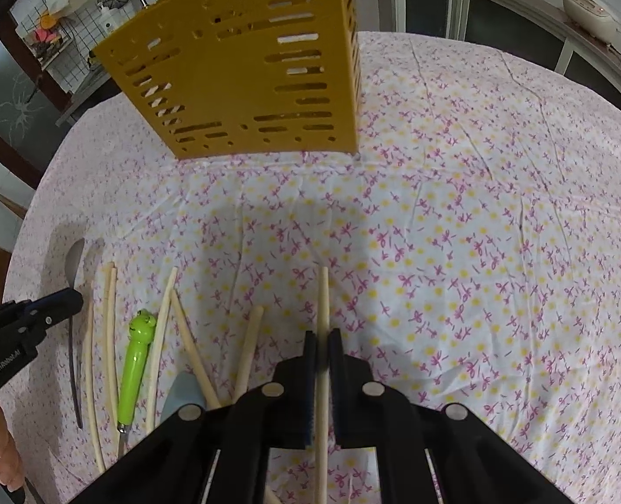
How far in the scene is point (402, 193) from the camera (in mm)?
151

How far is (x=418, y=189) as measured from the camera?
150mm

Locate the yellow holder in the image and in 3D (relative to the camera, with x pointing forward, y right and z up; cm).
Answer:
[249,74], at (12.2, -3.4, 9.7)

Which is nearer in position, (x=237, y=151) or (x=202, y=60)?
(x=202, y=60)

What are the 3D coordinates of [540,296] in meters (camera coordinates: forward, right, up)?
(0.111, 0.131, -0.024)

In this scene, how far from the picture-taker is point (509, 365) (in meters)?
0.103

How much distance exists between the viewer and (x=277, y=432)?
2.23 inches

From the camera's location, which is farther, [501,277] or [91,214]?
[91,214]

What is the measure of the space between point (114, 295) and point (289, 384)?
0.172 meters

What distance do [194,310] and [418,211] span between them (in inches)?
5.65

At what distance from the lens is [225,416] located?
0.062 metres

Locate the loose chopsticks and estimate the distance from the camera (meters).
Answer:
[109, 330], 0.154 meters

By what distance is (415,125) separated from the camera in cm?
17.0

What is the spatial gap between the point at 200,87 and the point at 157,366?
172mm

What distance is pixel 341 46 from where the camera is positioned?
101 mm

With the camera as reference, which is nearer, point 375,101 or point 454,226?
point 454,226

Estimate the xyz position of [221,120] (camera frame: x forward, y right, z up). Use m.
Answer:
(0.158, -0.060, 0.088)

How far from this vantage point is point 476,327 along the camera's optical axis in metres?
0.115

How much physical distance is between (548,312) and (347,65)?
173 mm
